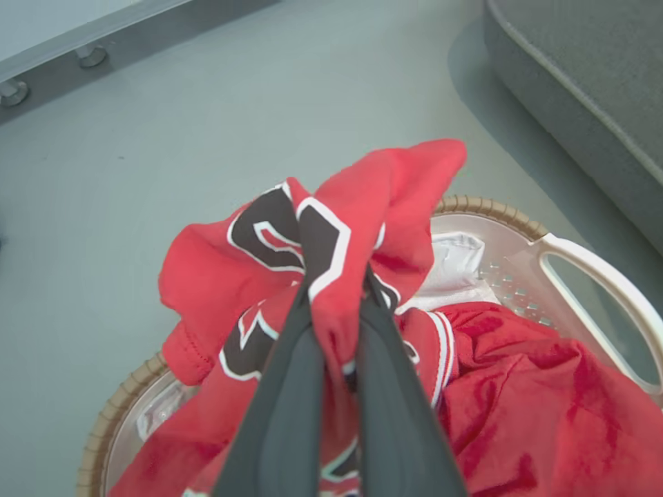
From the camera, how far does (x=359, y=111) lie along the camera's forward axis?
1.346 feet

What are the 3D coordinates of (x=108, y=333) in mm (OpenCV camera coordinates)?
(-217, 83, 326)

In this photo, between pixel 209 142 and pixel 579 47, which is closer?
pixel 579 47

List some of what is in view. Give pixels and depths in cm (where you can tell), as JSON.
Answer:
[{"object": "basket", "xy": [489, 208], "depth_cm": 20.6}, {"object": "jersey", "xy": [371, 186]}, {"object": "clothing", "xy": [530, 413], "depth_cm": 16.4}]

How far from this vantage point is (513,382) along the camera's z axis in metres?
0.175

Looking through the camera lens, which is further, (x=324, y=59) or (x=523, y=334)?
(x=324, y=59)

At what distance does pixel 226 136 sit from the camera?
0.395 meters

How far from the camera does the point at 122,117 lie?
1.310ft

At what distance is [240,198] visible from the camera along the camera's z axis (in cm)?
37.1

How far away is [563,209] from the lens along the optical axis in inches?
14.89

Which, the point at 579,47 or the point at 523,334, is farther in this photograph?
the point at 579,47

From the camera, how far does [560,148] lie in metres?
0.399

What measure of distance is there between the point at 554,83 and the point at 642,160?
0.101 m

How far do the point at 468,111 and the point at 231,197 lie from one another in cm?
31.0

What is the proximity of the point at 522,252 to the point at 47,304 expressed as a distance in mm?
430

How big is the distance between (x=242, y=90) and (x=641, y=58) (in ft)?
1.286

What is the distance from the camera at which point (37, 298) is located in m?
0.333

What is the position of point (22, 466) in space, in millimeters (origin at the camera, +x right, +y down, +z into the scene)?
(-278, 197, 290)
